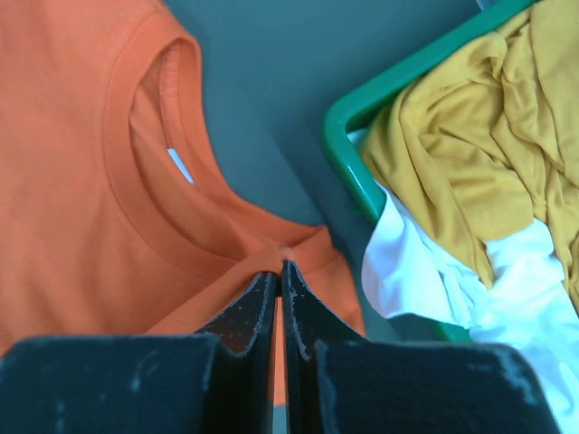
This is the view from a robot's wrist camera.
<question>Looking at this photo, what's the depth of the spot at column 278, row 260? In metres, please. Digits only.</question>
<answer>0.141</answer>
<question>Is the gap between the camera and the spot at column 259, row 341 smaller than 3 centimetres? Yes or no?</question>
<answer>No.</answer>
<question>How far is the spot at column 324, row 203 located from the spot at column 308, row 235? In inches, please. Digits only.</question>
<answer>1.0</answer>
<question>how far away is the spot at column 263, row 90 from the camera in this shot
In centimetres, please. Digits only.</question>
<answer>24.2</answer>
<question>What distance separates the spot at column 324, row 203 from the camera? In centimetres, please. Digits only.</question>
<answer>25.2</answer>
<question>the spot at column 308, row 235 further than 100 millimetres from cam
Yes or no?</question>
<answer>Yes.</answer>
